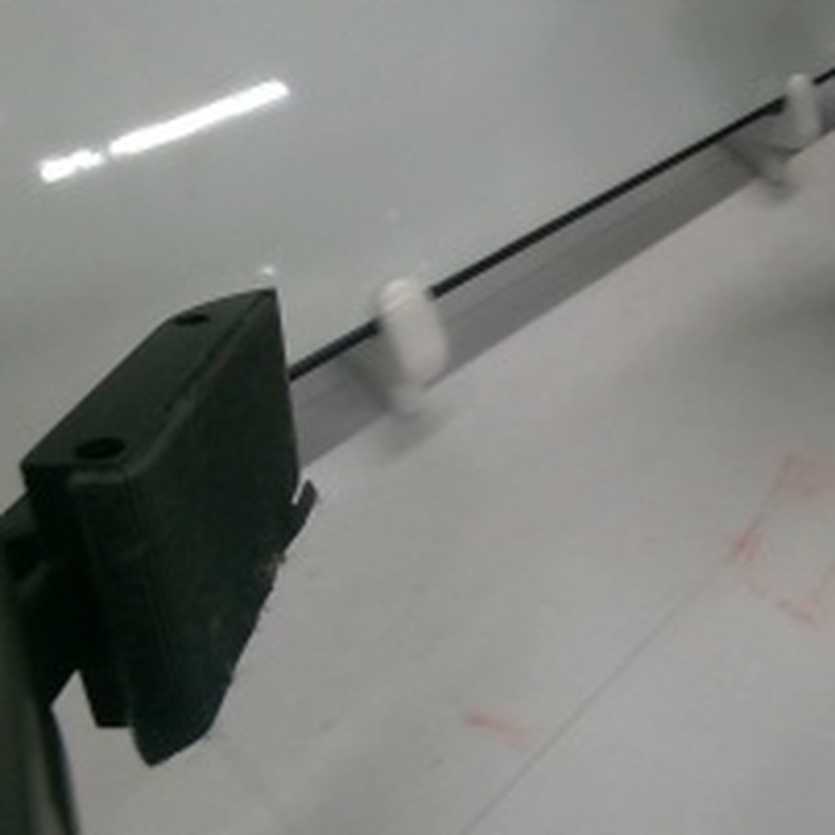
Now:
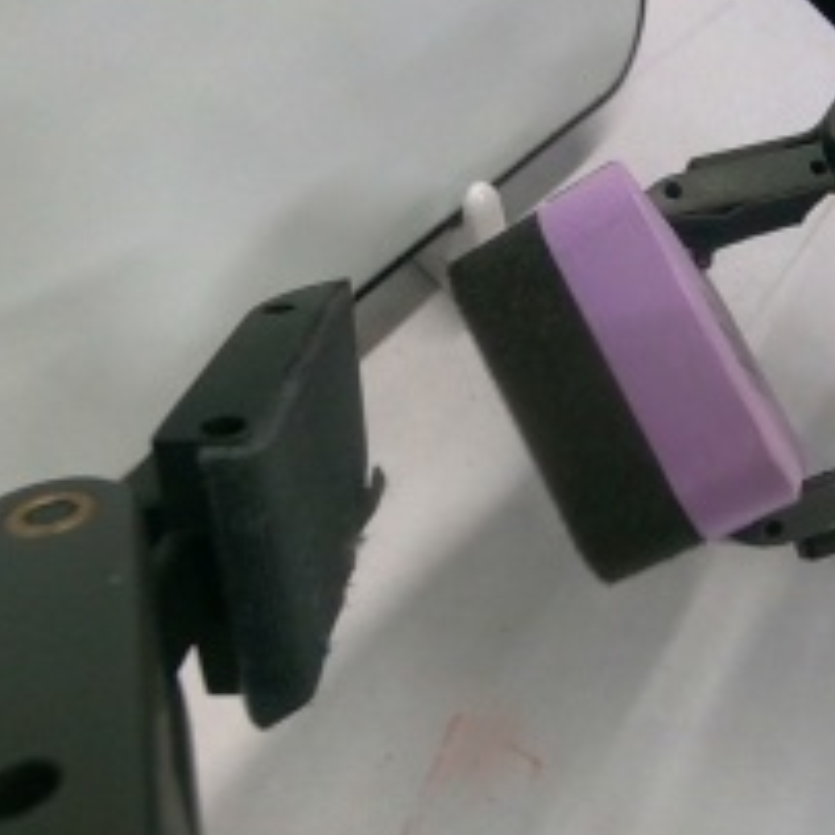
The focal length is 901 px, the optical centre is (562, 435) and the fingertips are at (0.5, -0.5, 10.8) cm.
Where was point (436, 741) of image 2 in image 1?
[776, 468]
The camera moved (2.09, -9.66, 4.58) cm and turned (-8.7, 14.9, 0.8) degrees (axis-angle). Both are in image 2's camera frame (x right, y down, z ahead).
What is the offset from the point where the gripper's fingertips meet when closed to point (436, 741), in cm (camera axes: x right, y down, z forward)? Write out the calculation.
In image 1: (776, 468)
Lens distortion: small
Corrected for the turn = (776, 468) rotated by (8.7, -14.9, -0.8) degrees = (537, 330)
Parallax in y = 330 - 741 = -411 px
Pixels from centre = 330 - 435 = -105 px
Depth = (focal length * move down - pixels from centre * move ahead) / parallax = (901 * (-9.66) - (-105) * 4.58) / (-411) = (-8703.66 - (-480.9)) / (-411) = -8222.76 / (-411) = 20.0 cm
Right of the camera = (x - centre x) * depth / focal length = (436 - 562) * 20.0 / 901 = -2.8 cm
Down from the camera = (y - centre y) * depth / focal length = (741 - 435) * 20.0 / 901 = 6.8 cm
From the fingertips = (right, down, depth) - fingertips = (-2.8, 6.8, 20.0) - (0.5, -0.5, 10.8) = (-3.3, 7.3, 9.2) cm
Is that point where the fingertips would close? no
